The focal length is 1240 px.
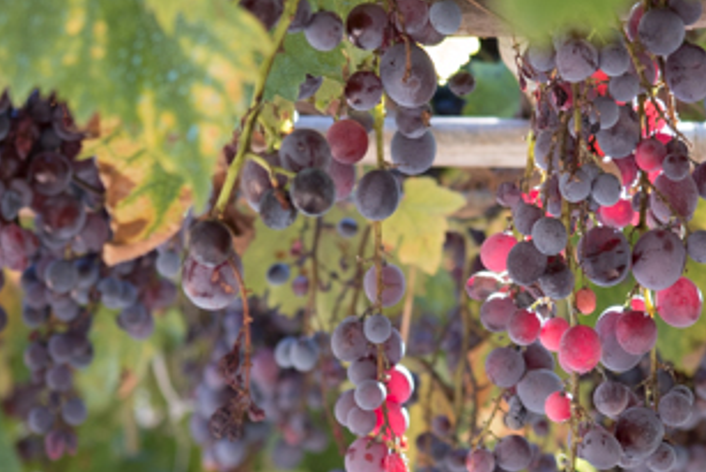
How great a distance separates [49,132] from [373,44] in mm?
328

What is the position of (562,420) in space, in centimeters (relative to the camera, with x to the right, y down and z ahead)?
(13, 11, 74)

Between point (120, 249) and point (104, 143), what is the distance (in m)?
0.08

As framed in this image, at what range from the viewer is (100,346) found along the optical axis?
171 cm

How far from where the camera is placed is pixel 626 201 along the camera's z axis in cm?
78

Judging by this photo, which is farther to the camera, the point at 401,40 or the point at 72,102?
the point at 401,40

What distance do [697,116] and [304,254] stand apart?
392 millimetres

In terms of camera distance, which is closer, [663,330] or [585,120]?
[585,120]

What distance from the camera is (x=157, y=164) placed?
2.31 ft

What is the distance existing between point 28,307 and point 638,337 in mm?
734

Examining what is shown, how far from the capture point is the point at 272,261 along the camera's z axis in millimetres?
1158

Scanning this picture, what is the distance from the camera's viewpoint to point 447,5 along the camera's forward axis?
751 millimetres

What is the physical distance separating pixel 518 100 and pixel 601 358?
25.7 inches

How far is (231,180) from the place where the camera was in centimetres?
74

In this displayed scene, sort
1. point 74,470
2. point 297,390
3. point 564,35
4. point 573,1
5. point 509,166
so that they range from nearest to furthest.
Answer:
1. point 573,1
2. point 564,35
3. point 509,166
4. point 297,390
5. point 74,470

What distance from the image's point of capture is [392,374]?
85cm

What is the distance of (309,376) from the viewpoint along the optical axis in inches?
60.7

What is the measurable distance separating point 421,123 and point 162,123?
23cm

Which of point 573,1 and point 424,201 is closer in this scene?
point 573,1

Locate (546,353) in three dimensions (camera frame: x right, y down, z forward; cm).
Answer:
(13, 8, 82)

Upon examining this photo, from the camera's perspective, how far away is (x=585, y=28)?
70 cm

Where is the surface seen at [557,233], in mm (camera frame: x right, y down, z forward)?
(116, -2, 697)

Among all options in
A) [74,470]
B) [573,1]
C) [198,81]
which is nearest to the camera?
[573,1]
